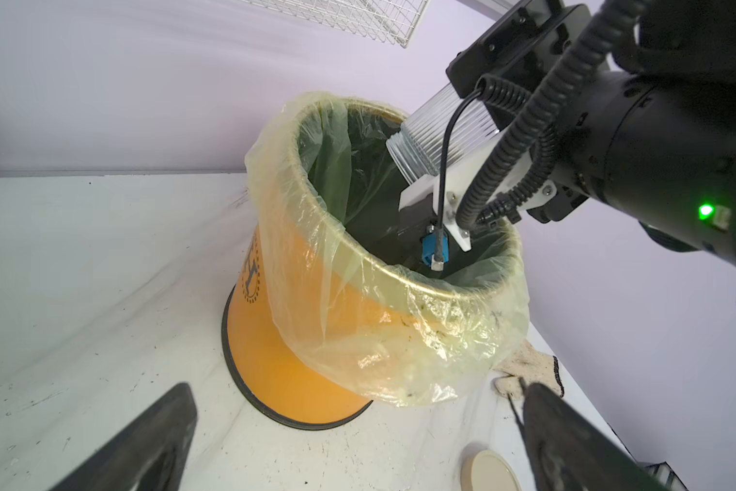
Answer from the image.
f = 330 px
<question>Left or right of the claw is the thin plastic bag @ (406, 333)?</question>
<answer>right</answer>
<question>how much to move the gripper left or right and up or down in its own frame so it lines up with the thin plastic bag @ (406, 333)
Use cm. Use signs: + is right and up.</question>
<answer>2.6, -6.5</answer>
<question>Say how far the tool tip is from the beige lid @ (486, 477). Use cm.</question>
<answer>44.8</answer>
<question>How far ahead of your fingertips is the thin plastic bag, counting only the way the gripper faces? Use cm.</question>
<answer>8.9</answer>
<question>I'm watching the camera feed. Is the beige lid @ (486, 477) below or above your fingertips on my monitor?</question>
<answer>below</answer>
